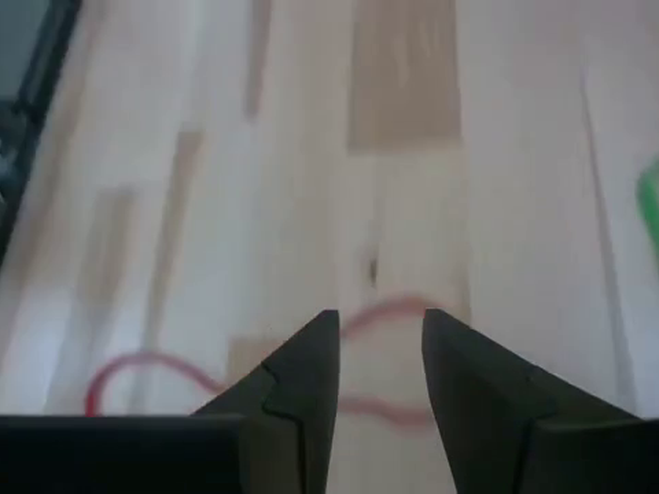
Prompt: Give me the depth of point (278, 367).
Response: 7.4 centimeters

Prompt: Quick one: depth of point (496, 317)?
Response: 14.2 centimeters

Prompt: need distance point (260, 218) to point (278, 367)
Response: 11.9 centimeters

Prompt: In this image, which is closer: point (260, 218) or point (168, 459)?
Response: point (168, 459)

